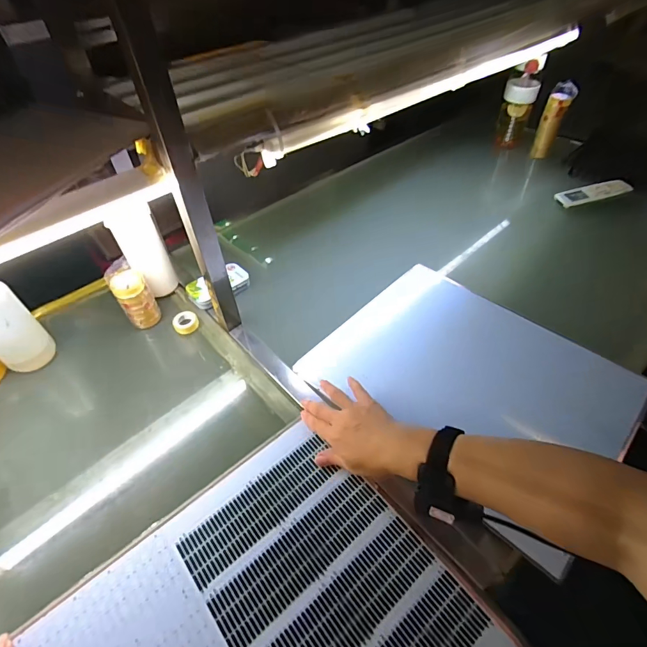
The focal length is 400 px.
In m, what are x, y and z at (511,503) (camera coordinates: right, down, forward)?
(0.159, 0.153, 0.335)

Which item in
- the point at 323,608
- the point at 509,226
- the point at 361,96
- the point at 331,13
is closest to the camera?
the point at 323,608

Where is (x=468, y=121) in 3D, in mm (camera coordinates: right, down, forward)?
(374, -523, 1021)

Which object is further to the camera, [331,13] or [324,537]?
[331,13]

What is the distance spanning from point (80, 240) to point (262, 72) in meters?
0.664

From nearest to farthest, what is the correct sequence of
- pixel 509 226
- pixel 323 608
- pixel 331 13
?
pixel 323 608, pixel 331 13, pixel 509 226

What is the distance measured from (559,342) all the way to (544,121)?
1.853 ft

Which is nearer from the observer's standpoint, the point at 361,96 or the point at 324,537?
the point at 324,537

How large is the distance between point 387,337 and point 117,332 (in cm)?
54.1

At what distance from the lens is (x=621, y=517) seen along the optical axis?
0.271 metres

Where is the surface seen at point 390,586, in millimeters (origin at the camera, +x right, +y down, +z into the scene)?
(72, 282, 424)

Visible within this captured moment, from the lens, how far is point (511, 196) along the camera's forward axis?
43.83 inches

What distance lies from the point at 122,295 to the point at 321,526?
0.441 meters

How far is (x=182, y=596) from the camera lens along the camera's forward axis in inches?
16.53

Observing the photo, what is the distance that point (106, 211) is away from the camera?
1.969ft

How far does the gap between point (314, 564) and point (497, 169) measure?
1.055 m

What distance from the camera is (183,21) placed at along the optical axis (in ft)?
3.043

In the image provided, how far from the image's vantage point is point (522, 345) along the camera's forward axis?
2.406ft

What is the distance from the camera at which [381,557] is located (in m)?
0.442

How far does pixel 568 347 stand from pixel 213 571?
62.0 cm

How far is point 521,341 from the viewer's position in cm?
73.2

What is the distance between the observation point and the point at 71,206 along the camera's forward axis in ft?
1.426

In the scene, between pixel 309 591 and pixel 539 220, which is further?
pixel 539 220
